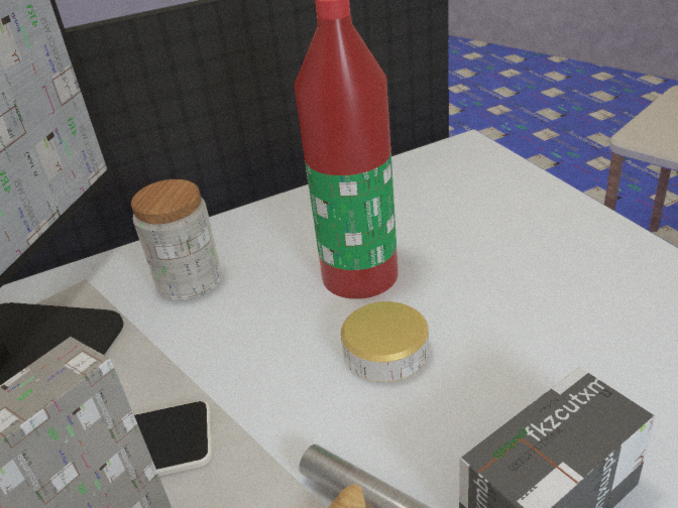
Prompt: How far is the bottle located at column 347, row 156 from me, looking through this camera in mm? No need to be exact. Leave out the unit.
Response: 643

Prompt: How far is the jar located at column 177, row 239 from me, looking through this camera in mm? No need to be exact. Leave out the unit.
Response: 721

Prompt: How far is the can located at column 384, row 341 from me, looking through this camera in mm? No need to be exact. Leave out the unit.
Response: 636

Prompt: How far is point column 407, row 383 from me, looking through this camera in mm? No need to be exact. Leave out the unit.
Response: 637

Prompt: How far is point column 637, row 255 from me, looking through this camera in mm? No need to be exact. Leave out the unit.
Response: 757

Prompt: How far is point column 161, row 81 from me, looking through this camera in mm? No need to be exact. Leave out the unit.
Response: 886

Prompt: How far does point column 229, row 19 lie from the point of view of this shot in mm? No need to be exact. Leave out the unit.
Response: 886

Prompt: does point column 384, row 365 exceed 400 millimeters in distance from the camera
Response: yes

